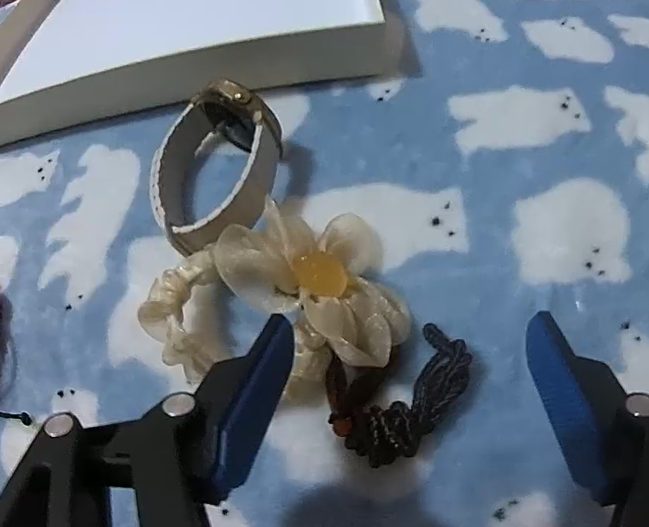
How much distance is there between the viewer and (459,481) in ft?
0.415

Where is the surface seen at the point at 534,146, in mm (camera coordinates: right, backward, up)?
(98, -185, 54)

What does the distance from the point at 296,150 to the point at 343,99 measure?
40 millimetres

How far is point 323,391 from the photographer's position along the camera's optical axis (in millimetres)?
147

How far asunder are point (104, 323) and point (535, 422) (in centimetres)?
16.9

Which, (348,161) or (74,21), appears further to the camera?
(74,21)

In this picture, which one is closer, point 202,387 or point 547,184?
point 202,387

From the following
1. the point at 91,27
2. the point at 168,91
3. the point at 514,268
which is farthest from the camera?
the point at 91,27

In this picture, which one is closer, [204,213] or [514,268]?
[514,268]

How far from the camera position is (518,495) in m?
0.120

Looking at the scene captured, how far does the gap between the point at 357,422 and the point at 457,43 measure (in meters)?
0.214

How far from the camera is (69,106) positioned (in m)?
0.216

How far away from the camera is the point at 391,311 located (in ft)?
0.483

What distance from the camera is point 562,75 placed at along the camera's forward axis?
0.205m

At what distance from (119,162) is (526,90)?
221 mm

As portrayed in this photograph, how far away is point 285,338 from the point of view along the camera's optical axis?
110 millimetres

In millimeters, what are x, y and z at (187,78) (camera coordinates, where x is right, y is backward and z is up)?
(-76, -210, 93)

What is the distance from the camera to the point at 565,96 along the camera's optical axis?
7.77 inches

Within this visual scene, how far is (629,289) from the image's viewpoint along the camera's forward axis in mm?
146

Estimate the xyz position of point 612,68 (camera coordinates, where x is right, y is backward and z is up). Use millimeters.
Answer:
(171, -204, 115)

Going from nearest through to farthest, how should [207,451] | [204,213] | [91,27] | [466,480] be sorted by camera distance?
[207,451]
[466,480]
[204,213]
[91,27]

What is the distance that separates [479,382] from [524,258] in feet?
0.177

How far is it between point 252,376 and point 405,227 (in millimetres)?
103
